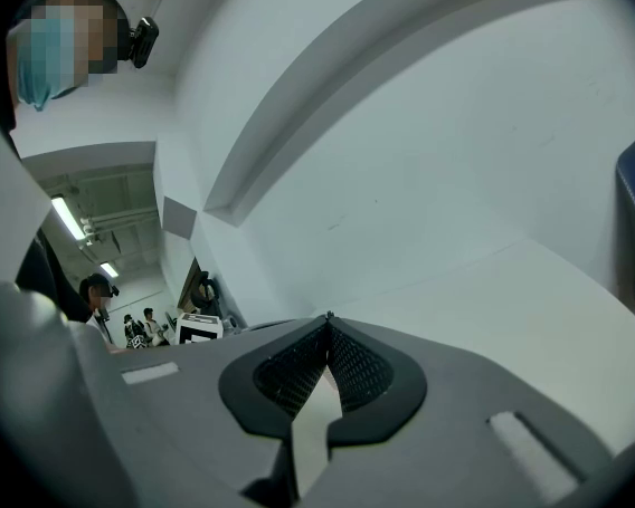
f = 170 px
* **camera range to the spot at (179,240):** 158 cm
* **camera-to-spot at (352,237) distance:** 55 cm
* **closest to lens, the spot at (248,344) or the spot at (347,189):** The spot at (248,344)
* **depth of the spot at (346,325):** 9 cm
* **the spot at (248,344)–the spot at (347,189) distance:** 51 cm
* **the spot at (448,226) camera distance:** 37 cm
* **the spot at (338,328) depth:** 9 cm
